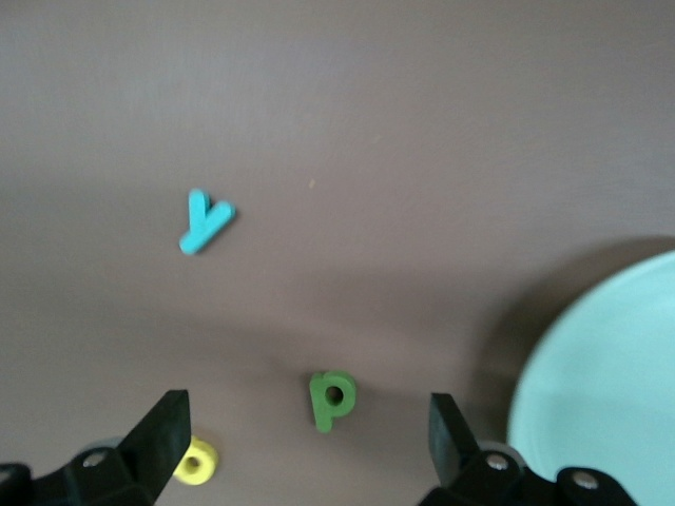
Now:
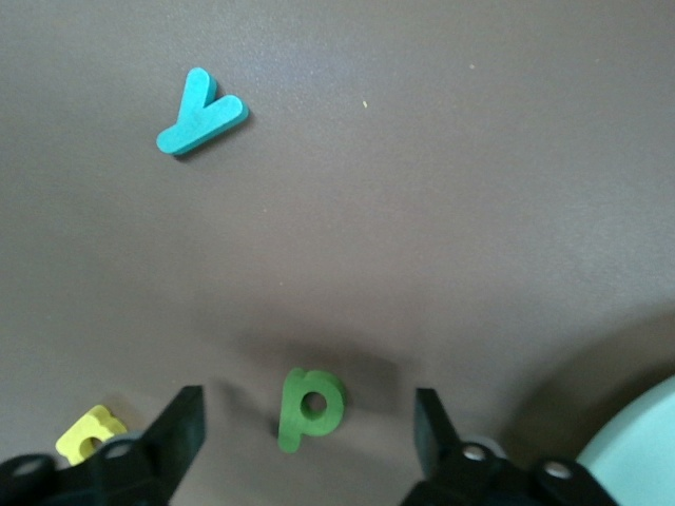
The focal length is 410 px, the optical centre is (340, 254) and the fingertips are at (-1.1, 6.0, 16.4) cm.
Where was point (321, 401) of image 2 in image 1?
[338, 391]
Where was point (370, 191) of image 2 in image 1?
[332, 239]
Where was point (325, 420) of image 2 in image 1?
[344, 404]
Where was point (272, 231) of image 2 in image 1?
[273, 284]
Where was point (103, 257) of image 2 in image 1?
[163, 331]
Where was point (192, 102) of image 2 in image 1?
[196, 214]
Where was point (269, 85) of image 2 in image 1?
[245, 189]
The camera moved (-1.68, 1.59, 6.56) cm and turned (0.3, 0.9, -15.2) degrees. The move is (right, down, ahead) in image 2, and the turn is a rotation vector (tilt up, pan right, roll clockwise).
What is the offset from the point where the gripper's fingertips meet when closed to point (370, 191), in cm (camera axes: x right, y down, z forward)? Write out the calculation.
In image 1: (332, 239)
Lens distortion: small
Without the rotation = (332, 239) rotated by (-0.3, -0.9, 15.2) degrees = (330, 239)
Parallax in y = 239 - 191 = 48 px
Pixels from centre = 239 - 254 = -15 px
Depth = (focal length × move down - pixels from centre × move ahead) / parallax = (410 × 1.59 - (-15) × 6.56) / 48 = (651.9 - (-98.4)) / 48 = 750.3 / 48 = 15.6 cm
Right of the camera = (x - centre x) × depth / focal length = (370 - 340) × 15.6 / 410 = 1.1 cm
Down from the camera = (y - centre y) × depth / focal length = (191 - 254) × 15.6 / 410 = -2.4 cm
From the fingertips = (right, down, depth) - fingertips = (1.1, -2.4, 15.6) - (-1.1, 6.0, 16.4) = (2.2, -8.4, -0.8) cm
Between the fingers? no
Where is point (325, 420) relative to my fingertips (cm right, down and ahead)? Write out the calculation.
In image 1: (344, 404)
Lens distortion: small
Without the rotation = (344, 404) rotated by (-0.3, -0.9, 15.2) degrees = (298, 401)
Parallax in x = 298 - 325 = -27 px
Pixels from centre = 298 - 340 = -42 px
Depth = (focal length × move right - pixels from centre × move ahead) / parallax = (410 × (-1.68) - (-42) × 6.56) / (-27) = (-688.8 - (-275.52)) / (-27) = -413.28 / (-27) = 15.3 cm
Right of the camera = (x - centre x) × depth / focal length = (325 - 340) × 15.3 / 410 = -0.6 cm
Down from the camera = (y - centre y) × depth / focal length = (420 - 254) × 15.3 / 410 = 6.2 cm
From the fingertips = (right, down, depth) - fingertips = (-0.6, 6.2, 15.3) - (-1.1, 6.0, 16.4) = (0.5, 0.2, -1.1) cm
Between the fingers? yes
